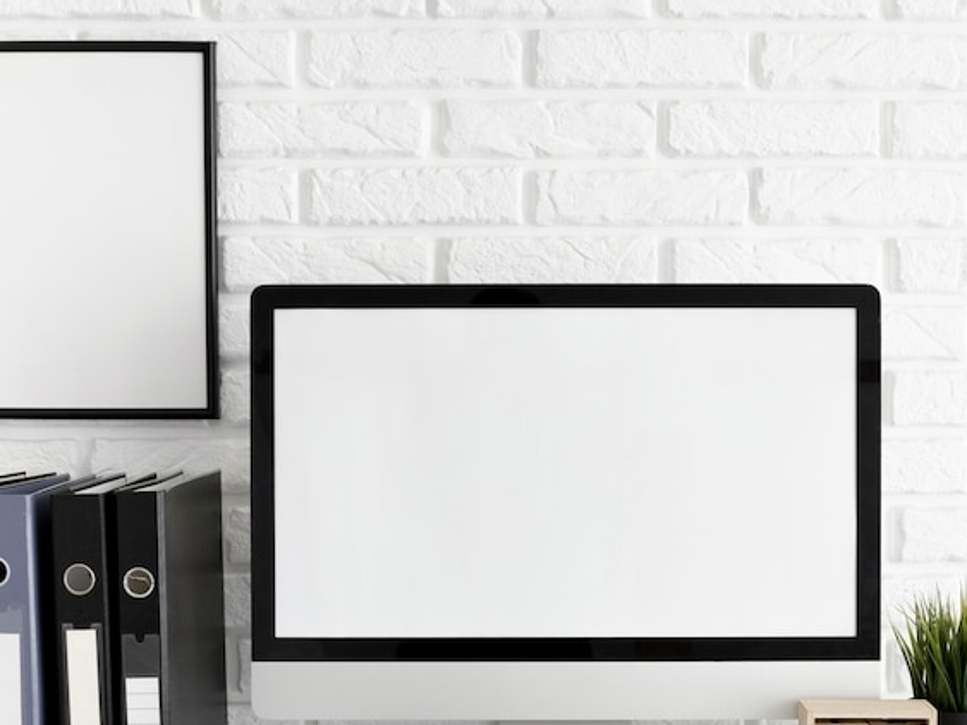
From where the picture was taken, pixel (401,435) is about 177 cm away.
The actual distance between pixel (277,328) and the computer monitor located at (565,507) is close to 34 cm.
Between the black binder located at (170,639) and pixel (401,435), the distance is 30 cm.
